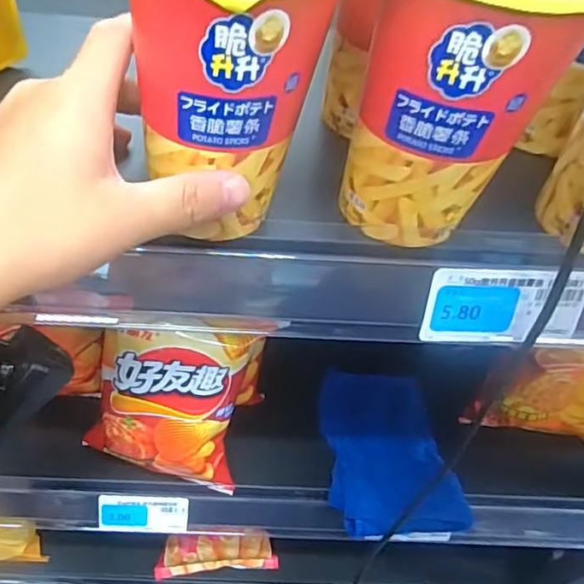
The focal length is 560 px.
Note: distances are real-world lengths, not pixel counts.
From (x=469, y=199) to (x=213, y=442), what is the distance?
253mm

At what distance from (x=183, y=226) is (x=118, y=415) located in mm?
227

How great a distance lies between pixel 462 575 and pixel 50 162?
2.696 ft

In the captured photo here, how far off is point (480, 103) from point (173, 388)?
0.248m

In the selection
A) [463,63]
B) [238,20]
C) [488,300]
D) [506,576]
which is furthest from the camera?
[506,576]

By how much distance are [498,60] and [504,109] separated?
22mm

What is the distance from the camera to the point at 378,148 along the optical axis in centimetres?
28.0

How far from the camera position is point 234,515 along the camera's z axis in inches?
18.71

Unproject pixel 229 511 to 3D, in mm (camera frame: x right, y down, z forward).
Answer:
(-55, 196, 472)

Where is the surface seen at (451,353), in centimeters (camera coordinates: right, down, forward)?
(15.1, 6.7, 59.8)

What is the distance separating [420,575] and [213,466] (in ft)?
1.797

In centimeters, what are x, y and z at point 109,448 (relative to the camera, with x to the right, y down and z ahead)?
(-15.1, 13.0, 43.3)

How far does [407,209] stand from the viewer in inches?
11.42

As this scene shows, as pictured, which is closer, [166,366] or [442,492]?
[166,366]

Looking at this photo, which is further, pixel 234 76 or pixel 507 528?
pixel 507 528

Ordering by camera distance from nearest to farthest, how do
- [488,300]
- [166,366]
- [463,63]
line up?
[463,63], [488,300], [166,366]

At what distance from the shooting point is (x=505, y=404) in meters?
0.561

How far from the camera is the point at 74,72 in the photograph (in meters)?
0.240

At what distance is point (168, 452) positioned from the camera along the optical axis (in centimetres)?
41.8

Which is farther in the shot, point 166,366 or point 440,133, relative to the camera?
point 166,366

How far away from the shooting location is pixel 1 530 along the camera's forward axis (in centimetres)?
58.2

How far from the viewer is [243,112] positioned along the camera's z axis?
0.776 feet

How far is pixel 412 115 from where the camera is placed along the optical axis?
0.857ft
